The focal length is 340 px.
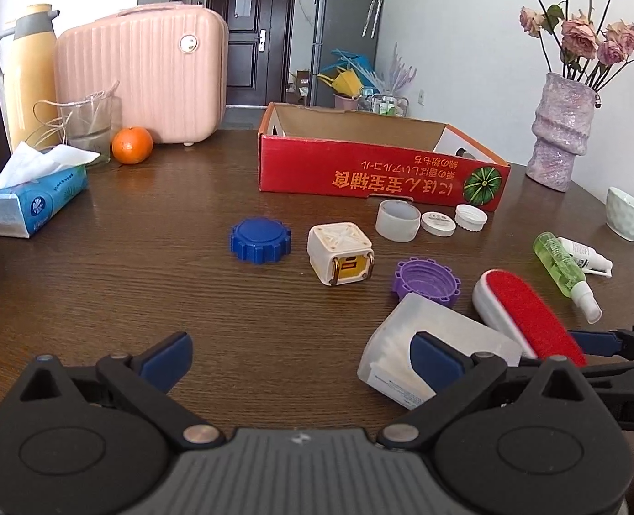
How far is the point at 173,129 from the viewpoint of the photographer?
49.5 cm

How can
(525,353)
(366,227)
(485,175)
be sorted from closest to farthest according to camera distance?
1. (525,353)
2. (366,227)
3. (485,175)

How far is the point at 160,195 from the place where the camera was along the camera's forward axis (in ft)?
1.213

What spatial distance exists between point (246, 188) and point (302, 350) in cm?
24.9

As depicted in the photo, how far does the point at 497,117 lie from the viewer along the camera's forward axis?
1.090 m

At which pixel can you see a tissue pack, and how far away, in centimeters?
(30, 202), 26.0 centimeters

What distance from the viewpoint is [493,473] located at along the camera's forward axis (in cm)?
4.5

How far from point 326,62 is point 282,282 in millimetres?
2914

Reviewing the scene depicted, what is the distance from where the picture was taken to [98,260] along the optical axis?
0.260 meters

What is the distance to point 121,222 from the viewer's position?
31.6 centimetres

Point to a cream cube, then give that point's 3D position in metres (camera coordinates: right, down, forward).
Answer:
[340,254], at (0.018, -0.002, 0.253)

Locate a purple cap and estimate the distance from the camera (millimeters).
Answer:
[427, 277], 264 millimeters

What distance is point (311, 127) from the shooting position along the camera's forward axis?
0.569 m

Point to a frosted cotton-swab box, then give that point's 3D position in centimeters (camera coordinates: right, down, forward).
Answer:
(437, 320), at (7.1, 3.7, 19.0)

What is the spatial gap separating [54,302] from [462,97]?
1.620 meters

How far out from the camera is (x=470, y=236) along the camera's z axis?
0.367 meters

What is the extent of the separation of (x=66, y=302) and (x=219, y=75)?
41.9 cm

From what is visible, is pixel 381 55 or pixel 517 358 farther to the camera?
pixel 381 55

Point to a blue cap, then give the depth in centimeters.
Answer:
(260, 240), 28.2 centimeters

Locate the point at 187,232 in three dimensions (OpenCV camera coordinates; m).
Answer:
(-0.124, -0.024, 0.312)

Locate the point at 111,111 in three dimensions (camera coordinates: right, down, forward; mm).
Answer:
(-336, -240, 450)

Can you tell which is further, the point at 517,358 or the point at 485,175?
the point at 485,175
